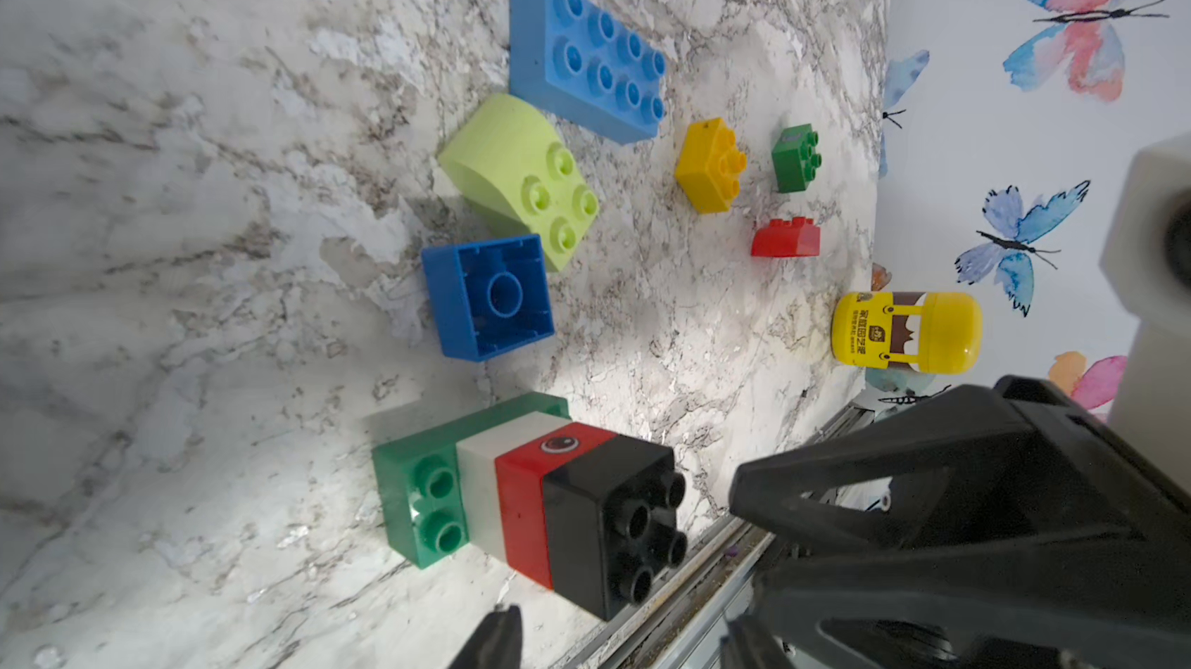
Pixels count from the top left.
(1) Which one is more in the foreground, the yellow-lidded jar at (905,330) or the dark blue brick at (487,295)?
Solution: the dark blue brick
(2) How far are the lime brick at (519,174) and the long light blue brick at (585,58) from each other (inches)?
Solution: 1.9 inches
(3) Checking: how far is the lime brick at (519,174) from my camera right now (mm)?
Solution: 154 millimetres
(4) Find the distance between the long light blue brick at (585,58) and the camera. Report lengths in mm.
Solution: 165 millimetres
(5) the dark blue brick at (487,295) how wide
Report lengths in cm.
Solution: 3.7 centimetres
